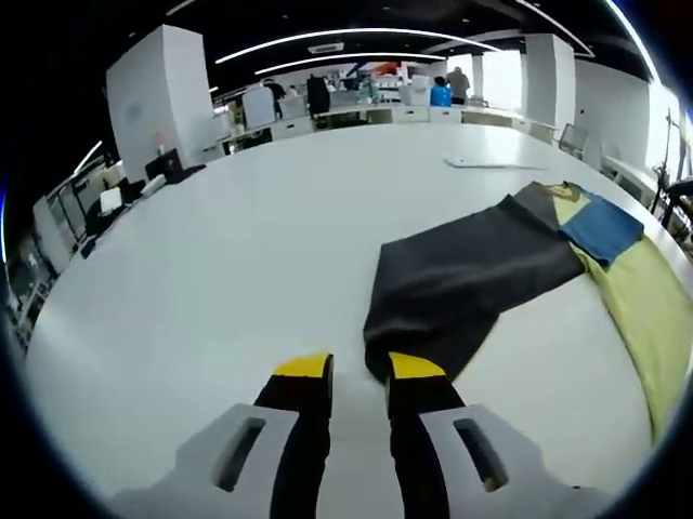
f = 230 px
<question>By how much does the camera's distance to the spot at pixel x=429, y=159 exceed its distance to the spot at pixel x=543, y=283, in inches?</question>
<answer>11.1 inches</answer>
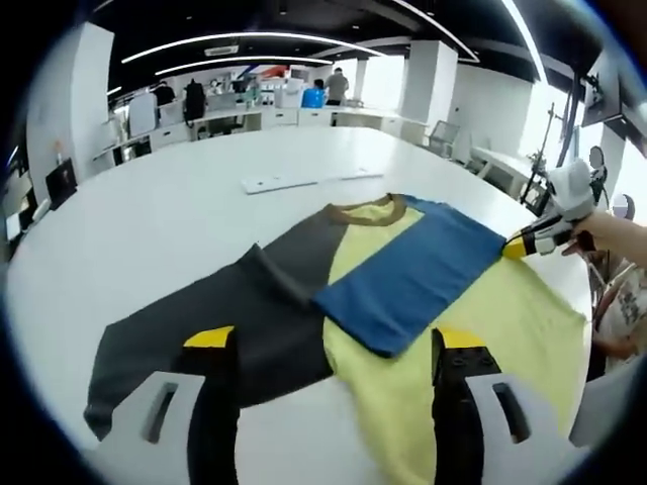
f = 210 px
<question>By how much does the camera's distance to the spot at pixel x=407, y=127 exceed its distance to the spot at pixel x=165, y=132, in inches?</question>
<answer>61.5 inches</answer>
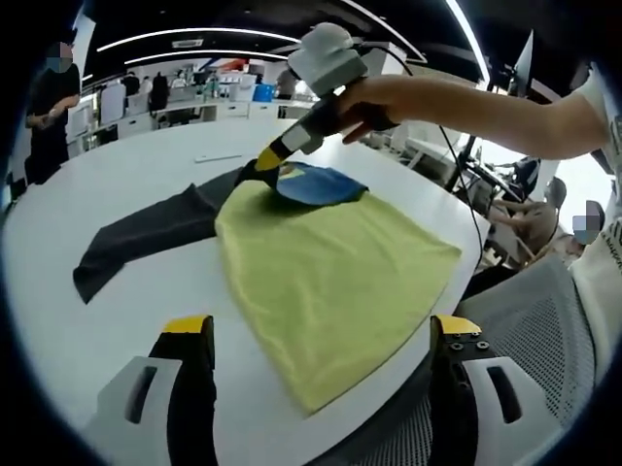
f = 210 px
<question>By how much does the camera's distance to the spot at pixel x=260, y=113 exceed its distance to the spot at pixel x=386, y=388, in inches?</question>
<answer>78.3 inches</answer>
